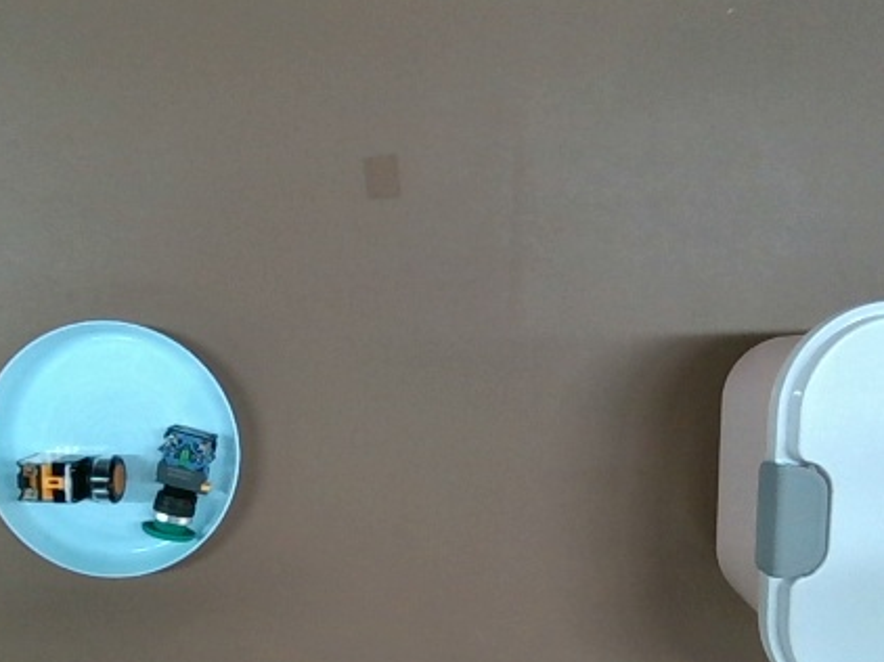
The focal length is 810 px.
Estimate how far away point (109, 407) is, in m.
0.587
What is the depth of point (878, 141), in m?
0.567
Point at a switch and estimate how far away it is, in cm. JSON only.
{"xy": [72, 480], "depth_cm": 55.7}
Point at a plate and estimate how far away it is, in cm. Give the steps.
Position in the image: (105, 369)
Opposite edges: (108, 321), (108, 577)
Span in the image = 577 - 321 = 256 px
Real span: about 18.4 cm
Distance from the camera = focal length * real span / span in the image = 810 * 18.4 / 256 = 58.2 cm
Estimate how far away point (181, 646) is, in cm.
61.5
